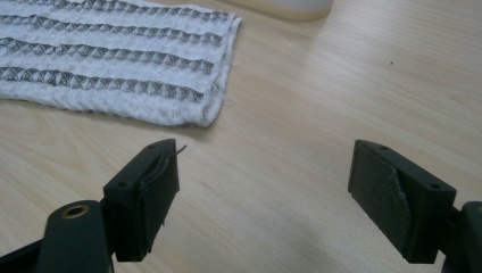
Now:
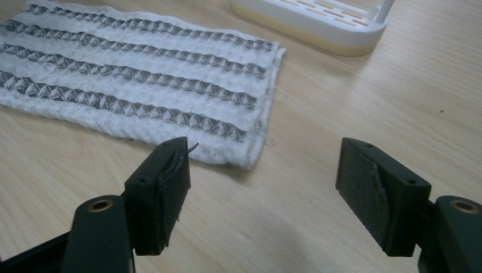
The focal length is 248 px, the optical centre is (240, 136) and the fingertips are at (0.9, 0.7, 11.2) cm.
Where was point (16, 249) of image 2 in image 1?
out of view
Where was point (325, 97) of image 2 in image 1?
[282, 59]
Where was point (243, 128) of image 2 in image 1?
[201, 90]
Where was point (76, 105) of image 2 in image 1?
[31, 83]
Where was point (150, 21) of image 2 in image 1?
[106, 1]
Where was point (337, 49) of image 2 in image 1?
[292, 15]
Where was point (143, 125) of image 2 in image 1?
[100, 95]
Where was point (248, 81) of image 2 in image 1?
[205, 49]
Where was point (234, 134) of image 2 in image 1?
[192, 96]
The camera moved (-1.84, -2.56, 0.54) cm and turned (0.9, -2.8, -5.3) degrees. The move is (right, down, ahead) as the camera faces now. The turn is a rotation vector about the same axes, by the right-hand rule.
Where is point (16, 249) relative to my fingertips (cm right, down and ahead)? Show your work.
Match in image 1: out of view, so can't triangulate
Estimated depth ≈ 13.1 cm
Right of the camera = (x − centre x) × depth / focal length = (16 − 240) × 13.1 / 248 = -11.8 cm
Down from the camera = (y − centre y) × depth / focal length = (249 − 136) × 13.1 / 248 = 6.0 cm
Offset = (right, down, depth) − fingertips = (-11.8, 6.0, 13.1) − (0.9, 0.7, 11.2) = (-12.7, 5.3, 1.9) cm
If I closed now, would that point be between the fingertips? no
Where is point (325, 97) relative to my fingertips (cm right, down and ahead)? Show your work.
Match in image 1: (282, 59)
Lens distortion: small
With the camera's turn undone = (282, 59) rotated by (-0.9, 2.8, 5.3) degrees = (301, 67)
Parallax in y = 67 − 97 = -30 px
Pixels from centre = 67 − 136 = -69 px
Depth = (focal length × move down − pixels from centre × move ahead) / parallax = (248 × (-2.56) − (-69) × 0.54) / (-30) = (-634.88 − (-37.26)) / (-30) = -597.62 / (-30) = 19.9 cm
Right of the camera = (x − centre x) × depth / focal length = (325 − 240) × 19.9 / 248 = 6.8 cm
Down from the camera = (y − centre y) × depth / focal length = (97 − 136) × 19.9 / 248 = -3.1 cm
Offset = (right, down, depth) − fingertips = (6.8, -3.1, 19.9) − (0.9, 0.7, 11.2) = (5.9, -3.8, 8.7) cm
If I closed now, would that point be between the fingertips? no
